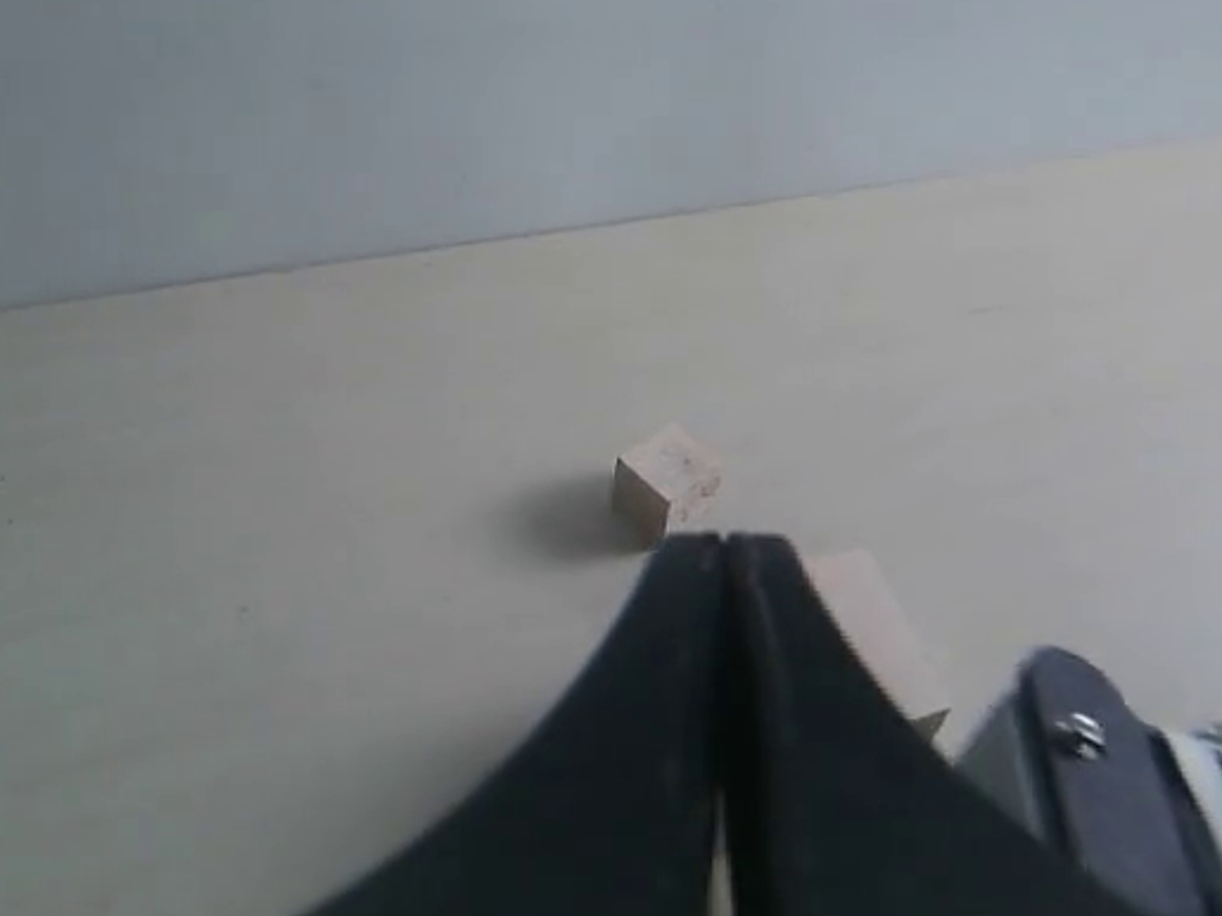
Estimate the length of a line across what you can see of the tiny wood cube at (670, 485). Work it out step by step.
Physical size ≈ 5.9 cm
Edge pixels: (618, 516), (715, 460)
Size in pixels = sqrt((715 - 618)^2 + (516 - 460)^2) = 112 px
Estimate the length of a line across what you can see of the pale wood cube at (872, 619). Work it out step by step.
Physical size ≈ 8.4 cm
Edge pixels: (830, 553), (940, 728)
Size in pixels = sqrt((940 - 830)^2 + (728 - 553)^2) = 207 px
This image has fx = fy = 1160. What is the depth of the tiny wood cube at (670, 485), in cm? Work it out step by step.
Depth = focal length * physical size / size in pixels = 1160 * 5.9 / 112 = 61.1 cm
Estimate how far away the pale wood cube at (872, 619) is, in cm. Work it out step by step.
Depth = focal length * physical size / size in pixels = 1160 * 8.4 / 207 = 47.1 cm
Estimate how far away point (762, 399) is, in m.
0.69
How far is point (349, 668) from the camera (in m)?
0.53
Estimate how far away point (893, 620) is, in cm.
49.8
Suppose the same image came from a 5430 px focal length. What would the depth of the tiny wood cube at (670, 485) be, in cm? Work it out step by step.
Depth = focal length * physical size / size in pixels = 5430 * 5.9 / 112 = 286.0 cm
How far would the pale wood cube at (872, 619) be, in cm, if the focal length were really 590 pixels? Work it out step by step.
Depth = focal length * physical size / size in pixels = 590 * 8.4 / 207 = 23.9 cm
